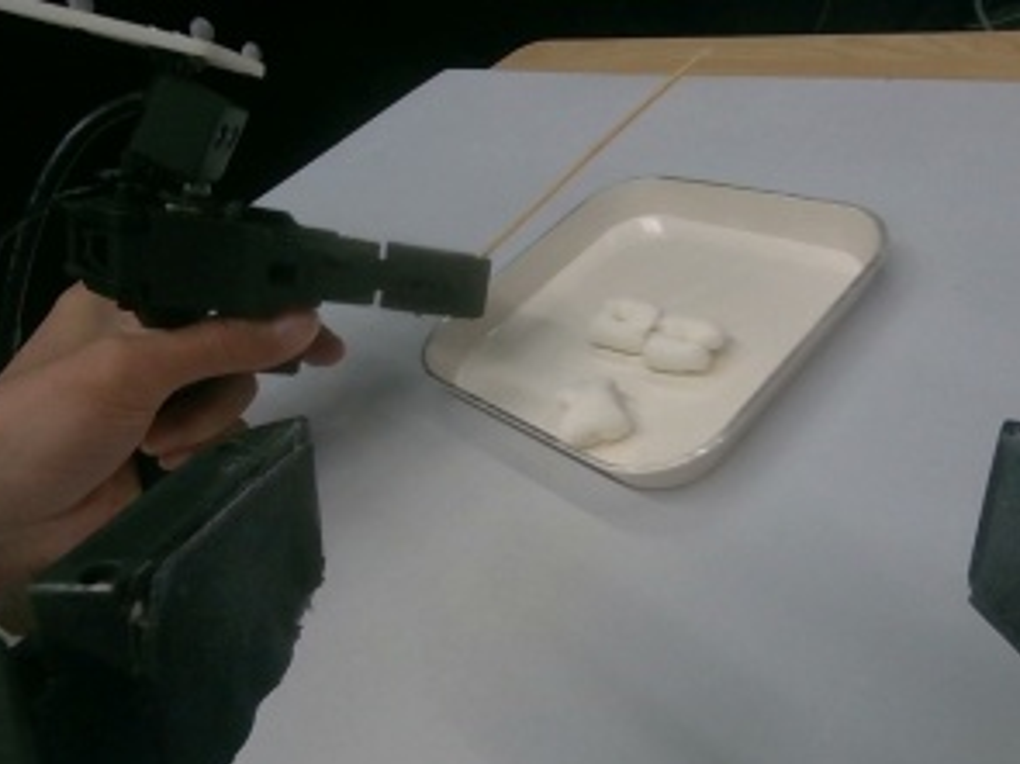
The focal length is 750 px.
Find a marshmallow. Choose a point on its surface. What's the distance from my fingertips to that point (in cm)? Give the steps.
Where the fingertips would meet: at (628, 458), depth ~ 11.2 cm
Marshmallow: at (592, 413), depth ~ 26.6 cm
Forward = object depth - fingertip depth = 26.6 - 11.2 = 15.4 cm
Right of the fingertips ~ 0.0 cm
Down from the fingertips ~ -0.7 cm
Distance = sqrt(forward**2 + right**2 + down**2) = sqrt(15.4**2 + 0.0**2 + (-0.7)**2) = 15.4 cm
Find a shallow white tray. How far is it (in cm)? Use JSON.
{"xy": [755, 261], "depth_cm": 31.7}
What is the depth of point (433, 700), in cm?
22.1
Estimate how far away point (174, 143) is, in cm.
24.2
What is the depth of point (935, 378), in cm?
24.4
